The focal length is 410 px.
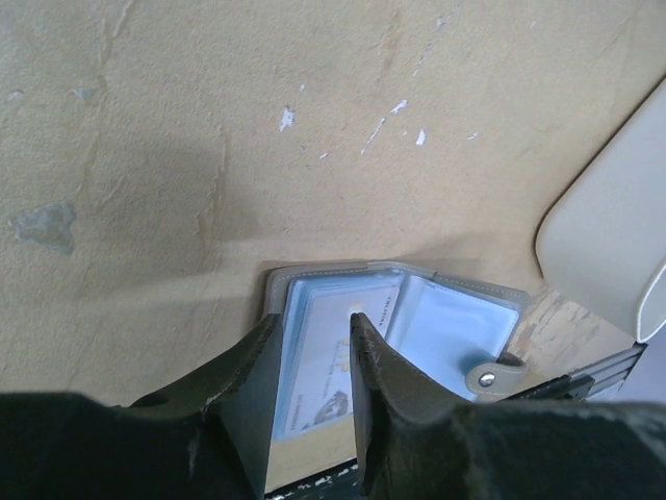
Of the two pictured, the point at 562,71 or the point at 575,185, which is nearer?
the point at 562,71

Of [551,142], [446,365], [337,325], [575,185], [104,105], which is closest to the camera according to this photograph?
[104,105]

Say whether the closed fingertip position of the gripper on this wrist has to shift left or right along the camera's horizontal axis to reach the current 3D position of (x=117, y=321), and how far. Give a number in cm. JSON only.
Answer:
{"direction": "left", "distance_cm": 7.3}

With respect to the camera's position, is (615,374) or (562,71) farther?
(615,374)

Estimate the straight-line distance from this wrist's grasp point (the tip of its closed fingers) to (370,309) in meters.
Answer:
0.063

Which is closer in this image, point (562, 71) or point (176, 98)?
point (176, 98)

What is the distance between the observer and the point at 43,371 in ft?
0.463

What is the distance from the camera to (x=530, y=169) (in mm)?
253

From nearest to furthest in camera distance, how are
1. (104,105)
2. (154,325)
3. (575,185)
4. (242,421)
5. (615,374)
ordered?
(242,421)
(104,105)
(154,325)
(575,185)
(615,374)

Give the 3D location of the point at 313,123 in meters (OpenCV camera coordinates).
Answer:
(-0.009, -0.050, 0.156)

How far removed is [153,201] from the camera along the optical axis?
0.445 feet

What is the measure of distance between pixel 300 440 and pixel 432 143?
0.190 meters

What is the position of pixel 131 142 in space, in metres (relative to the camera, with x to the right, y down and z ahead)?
(-0.064, -0.034, 0.124)

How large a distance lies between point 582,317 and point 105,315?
0.464 m

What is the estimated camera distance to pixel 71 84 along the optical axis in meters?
0.110

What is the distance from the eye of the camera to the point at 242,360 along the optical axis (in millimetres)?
96

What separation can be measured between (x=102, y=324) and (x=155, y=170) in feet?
0.198

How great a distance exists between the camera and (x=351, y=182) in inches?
7.05

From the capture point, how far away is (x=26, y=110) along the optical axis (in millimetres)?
107

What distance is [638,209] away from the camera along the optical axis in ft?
0.821

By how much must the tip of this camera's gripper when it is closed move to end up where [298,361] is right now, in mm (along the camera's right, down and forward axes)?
(-11, 27, 45)

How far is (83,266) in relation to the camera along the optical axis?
0.435ft

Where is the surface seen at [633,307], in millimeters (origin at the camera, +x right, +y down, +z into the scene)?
(182, 33, 247)

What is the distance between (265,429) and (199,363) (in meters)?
0.080

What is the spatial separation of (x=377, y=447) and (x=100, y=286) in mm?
116

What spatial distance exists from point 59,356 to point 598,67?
316 millimetres

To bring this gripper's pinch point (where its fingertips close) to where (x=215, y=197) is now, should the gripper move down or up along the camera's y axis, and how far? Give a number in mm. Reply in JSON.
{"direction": "up", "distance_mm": 45}
